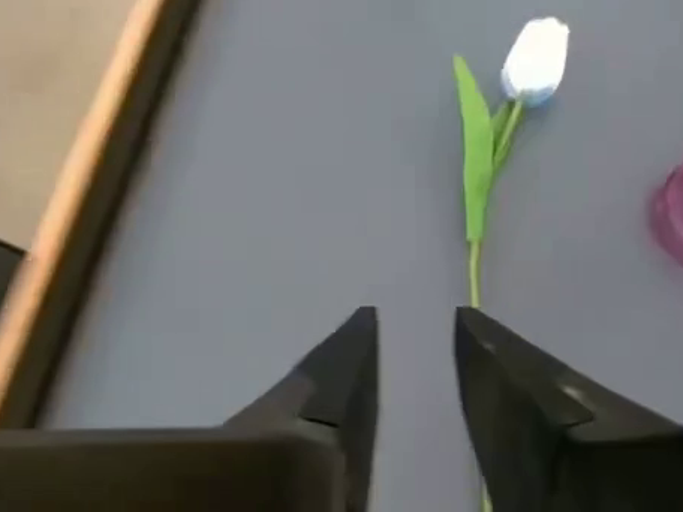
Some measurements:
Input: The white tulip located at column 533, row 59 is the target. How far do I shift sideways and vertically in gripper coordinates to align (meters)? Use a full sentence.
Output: The alignment correction needed for the white tulip located at column 533, row 59 in the gripper's frame is 0.091 m right and 0.063 m up.
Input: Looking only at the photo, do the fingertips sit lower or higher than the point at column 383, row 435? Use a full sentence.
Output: The fingertips are higher in the photo.
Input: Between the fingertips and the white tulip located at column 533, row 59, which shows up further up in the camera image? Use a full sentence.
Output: The white tulip located at column 533, row 59 is further up in the camera image.
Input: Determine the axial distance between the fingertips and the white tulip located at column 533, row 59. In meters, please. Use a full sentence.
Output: The remaining forward travel before the fingers are even with the white tulip located at column 533, row 59 is 0.230 m.
